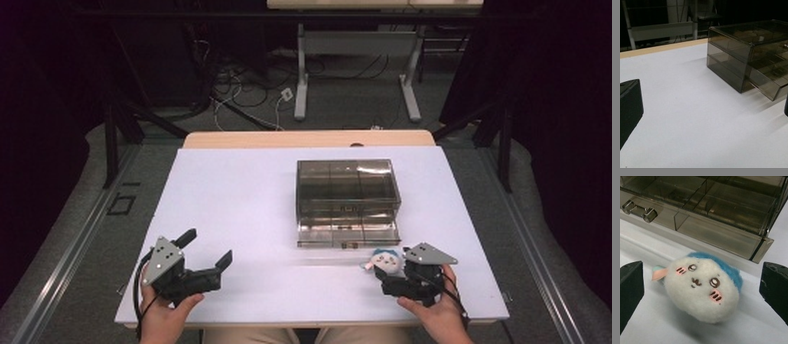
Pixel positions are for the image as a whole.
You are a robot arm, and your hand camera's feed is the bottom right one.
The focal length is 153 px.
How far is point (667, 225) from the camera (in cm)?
14.6
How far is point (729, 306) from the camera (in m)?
0.105
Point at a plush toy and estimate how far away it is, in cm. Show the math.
Pixel: (704, 289)
Edge pixels: (668, 265), (736, 305)
Span in pixels = √((736 − 668)² + (305 − 265)²) = 79 px
Real span ≈ 5.9 cm
Distance from the camera = focal length × real span ÷ span in pixels = 153 × 5.9 ÷ 79 = 11.4 cm
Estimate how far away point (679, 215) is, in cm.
12.5
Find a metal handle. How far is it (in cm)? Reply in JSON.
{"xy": [639, 210], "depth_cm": 14.1}
